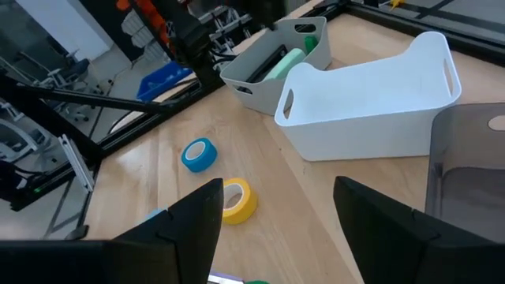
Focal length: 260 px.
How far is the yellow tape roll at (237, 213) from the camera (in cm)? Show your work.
Physical span ≈ 6.0 cm
Edge pixels: (239, 223), (240, 178)
Apparent span = √((240 - 239)² + (223 - 178)²) = 45 px
Depth = focal length · physical span / apparent span = 260 · 6.0 / 45 = 34.7 cm
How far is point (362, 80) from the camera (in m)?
0.37
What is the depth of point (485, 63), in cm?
33.9
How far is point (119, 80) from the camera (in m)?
3.86
